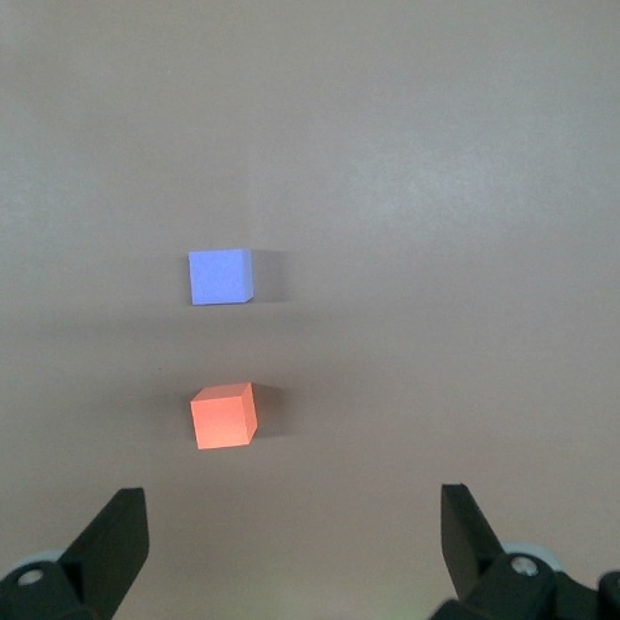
(1) is the orange block seen at 225,420 down or up from the blue block seen at 218,271 in the frame
Solution: Down.
(2) Which way should the gripper move sideways to get away from the orange block seen at 225,420, left or right?
Solution: Right.
(3) Moving left or right — which one takes the gripper away from the blue block seen at 218,271?
Solution: Right.
